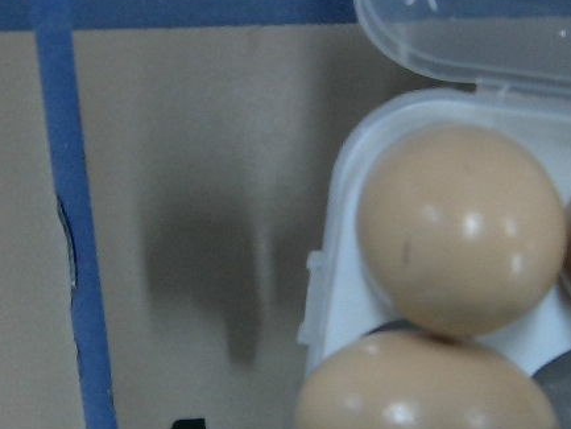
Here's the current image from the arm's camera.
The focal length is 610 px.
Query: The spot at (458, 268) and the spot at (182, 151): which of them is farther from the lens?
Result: the spot at (182, 151)
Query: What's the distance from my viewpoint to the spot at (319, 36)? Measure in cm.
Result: approximately 15.9 centimetres
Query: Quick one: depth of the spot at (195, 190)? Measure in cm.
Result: approximately 17.2 centimetres
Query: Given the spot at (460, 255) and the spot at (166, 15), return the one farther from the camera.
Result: the spot at (166, 15)
